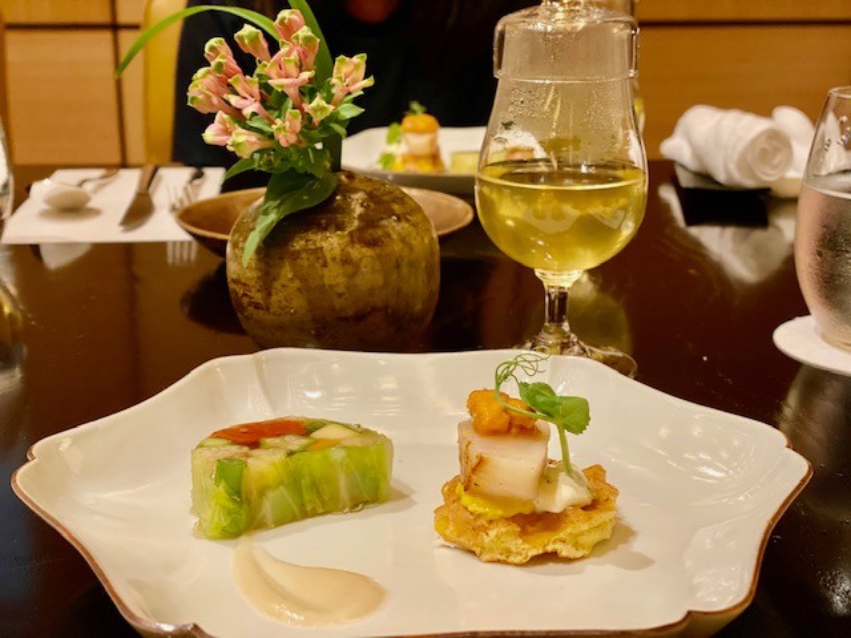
1. how far is the white napkin seen at (743,146) from the textured ceramic pot seen at (338,273) in real life
[inches]
Somewhere around 16.0 in.
2. Give the depth of the wooden bowl seen at (234,202) relative to the camera. [inches]
Roughly 35.1 in from the viewpoint.
3. The textured ceramic pot and the white napkin seen at (743,146): which of them is farther from the lens?
the white napkin
4. what depth is the surface at (847,372) at
[inches]
About 29.0 in from the camera.
5. What's the depth of the surface at (497,166) in this frame, in inches?
That's 29.1 in.
6. How far away from the viewer does the surface at (247,104) sit, in inches?
Around 27.3 in.
7. how far is it the surface at (497,166) to the wooden bowl seen at (234,202)
[inches]
Close to 8.3 in.
8. What distance is the surface at (61,452) from the camera at, in inches?
24.1 in or so.
